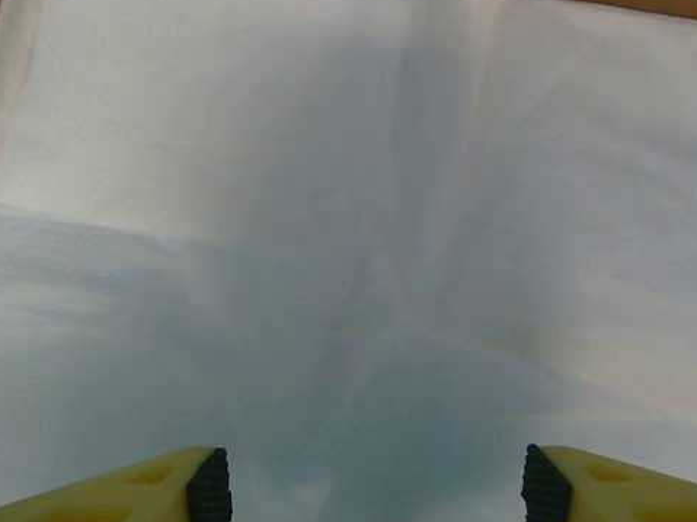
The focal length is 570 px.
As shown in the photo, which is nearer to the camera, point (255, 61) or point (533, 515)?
point (533, 515)

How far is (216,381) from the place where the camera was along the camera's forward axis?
124 mm

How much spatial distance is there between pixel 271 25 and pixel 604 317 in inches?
3.95

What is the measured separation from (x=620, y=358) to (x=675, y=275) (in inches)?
0.91

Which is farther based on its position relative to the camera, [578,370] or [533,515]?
[578,370]

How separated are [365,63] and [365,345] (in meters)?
0.064

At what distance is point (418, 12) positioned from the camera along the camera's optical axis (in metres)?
0.134

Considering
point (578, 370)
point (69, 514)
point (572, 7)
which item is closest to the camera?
point (69, 514)

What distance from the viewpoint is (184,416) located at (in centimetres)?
12.1

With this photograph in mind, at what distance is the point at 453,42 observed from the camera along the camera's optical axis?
0.139m

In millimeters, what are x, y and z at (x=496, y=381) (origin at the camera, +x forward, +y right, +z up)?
(122, 32, -26)

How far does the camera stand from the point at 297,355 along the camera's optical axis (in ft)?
0.409

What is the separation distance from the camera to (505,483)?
0.385 ft

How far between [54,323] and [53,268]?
0.041 ft

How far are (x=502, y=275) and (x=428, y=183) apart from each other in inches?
1.05

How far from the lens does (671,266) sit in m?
0.126

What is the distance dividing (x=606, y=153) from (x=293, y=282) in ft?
0.263

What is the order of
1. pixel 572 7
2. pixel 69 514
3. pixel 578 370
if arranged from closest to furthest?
pixel 69 514 < pixel 578 370 < pixel 572 7

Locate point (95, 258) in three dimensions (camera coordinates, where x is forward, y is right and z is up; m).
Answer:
(0.129, -0.056, 0.001)

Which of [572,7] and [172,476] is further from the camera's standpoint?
[572,7]

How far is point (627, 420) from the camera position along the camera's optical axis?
12.2cm

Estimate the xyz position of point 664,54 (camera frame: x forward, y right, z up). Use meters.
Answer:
(0.141, 0.080, 0.052)

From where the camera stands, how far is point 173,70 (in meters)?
0.132
